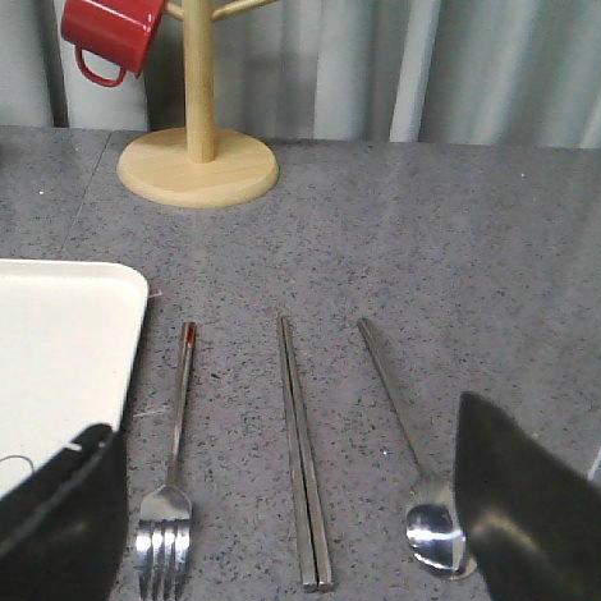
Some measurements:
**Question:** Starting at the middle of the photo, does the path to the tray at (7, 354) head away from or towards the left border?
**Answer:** Towards.

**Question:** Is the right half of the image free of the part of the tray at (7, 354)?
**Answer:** Yes.

